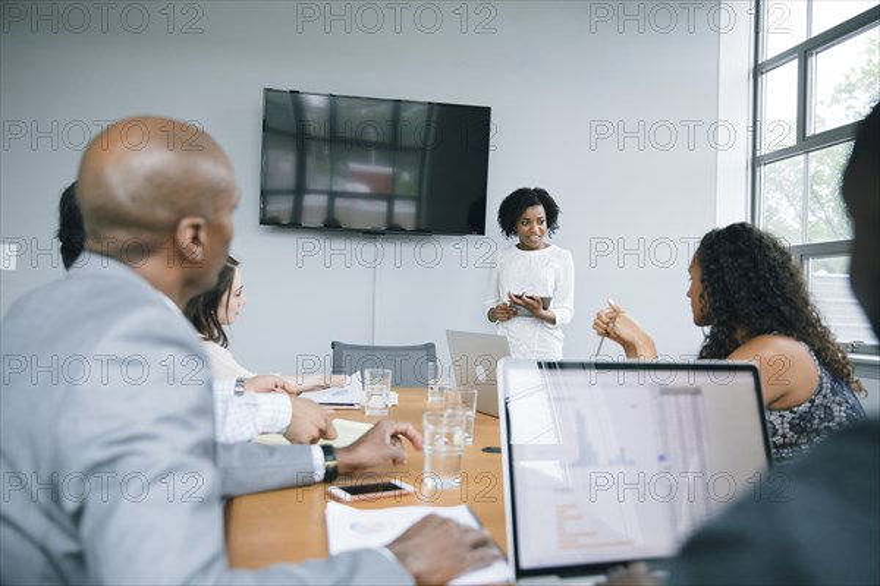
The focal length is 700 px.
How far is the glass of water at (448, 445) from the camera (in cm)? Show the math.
Endpoints: (446, 410), (446, 489)
Real span ≈ 15.4 cm
Span in pixels = 489 - 410 = 79 px
Depth = focal length · real span / span in pixels = 700 · 15.4 / 79 = 136.5 cm
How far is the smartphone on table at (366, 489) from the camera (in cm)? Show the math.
Endpoints: (329, 495), (413, 486)
Real span ≈ 15.1 cm
Span in pixels = √((413 - 329)² + (495 - 486)²) = 84 px
Depth = focal length · real span / span in pixels = 700 · 15.1 / 84 = 125.8 cm
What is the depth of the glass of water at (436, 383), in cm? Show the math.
Endpoints: (435, 361), (435, 405)
Real span ≈ 13.9 cm
Span in pixels = 405 - 361 = 44 px
Depth = focal length · real span / span in pixels = 700 · 13.9 / 44 = 221.1 cm
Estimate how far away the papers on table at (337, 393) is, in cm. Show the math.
Endpoints: (300, 397), (360, 374)
Real span ≈ 22.1 cm
Span in pixels = √((360 - 300)² + (397 - 374)²) = 64 px
Depth = focal length · real span / span in pixels = 700 · 22.1 / 64 = 241.7 cm
